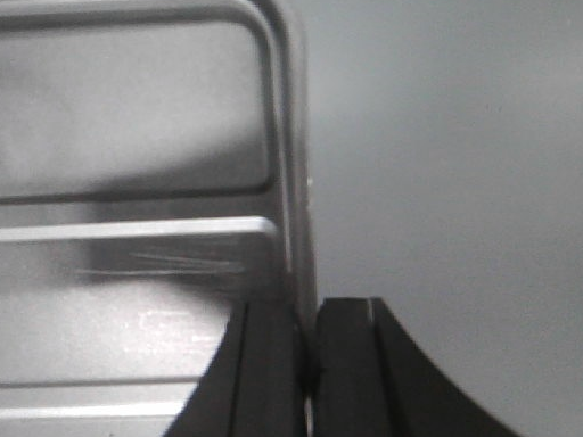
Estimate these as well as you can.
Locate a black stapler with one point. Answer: no black stapler in this image
Depth reading at the silver tray at pixel (109, 101)? [centimeters] Answer: 12.8
Is pixel (107, 362) nearer the camera than pixel (374, 409), or is it the reverse? Answer: pixel (374, 409)
Compare the depth of pixel (204, 388) and pixel (229, 209). Which is farther? Answer: pixel (229, 209)
